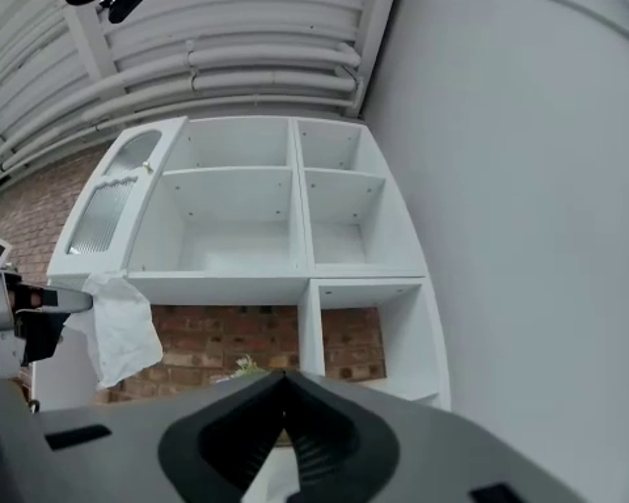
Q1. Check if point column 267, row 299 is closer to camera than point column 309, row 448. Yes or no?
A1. no

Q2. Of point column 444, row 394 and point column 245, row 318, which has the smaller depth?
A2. point column 444, row 394

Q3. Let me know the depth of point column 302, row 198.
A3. 49.0 cm

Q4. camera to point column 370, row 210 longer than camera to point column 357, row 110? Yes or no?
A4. no

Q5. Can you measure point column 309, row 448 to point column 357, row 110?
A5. 170.5 cm

